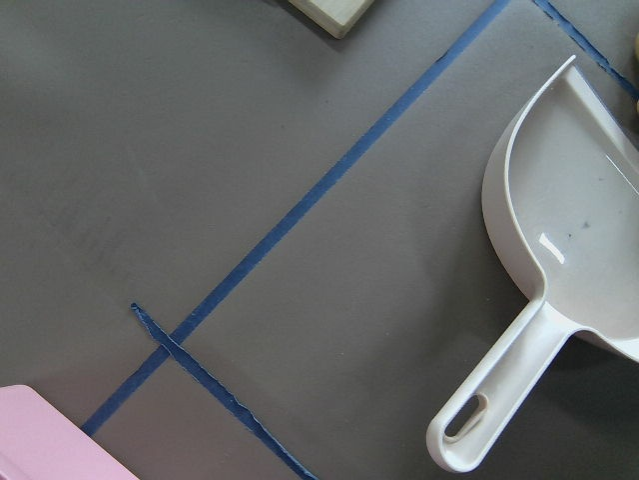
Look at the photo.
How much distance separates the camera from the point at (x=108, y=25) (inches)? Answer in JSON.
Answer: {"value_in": 13.4}
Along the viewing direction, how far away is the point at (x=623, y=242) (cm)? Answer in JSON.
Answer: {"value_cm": 36.6}
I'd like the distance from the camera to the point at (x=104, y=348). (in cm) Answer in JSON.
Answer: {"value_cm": 31.8}
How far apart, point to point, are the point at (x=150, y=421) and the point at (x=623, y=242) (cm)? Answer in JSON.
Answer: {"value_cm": 38.0}
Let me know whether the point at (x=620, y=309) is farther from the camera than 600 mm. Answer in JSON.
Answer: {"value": false}
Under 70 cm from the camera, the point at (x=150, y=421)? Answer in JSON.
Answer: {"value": true}
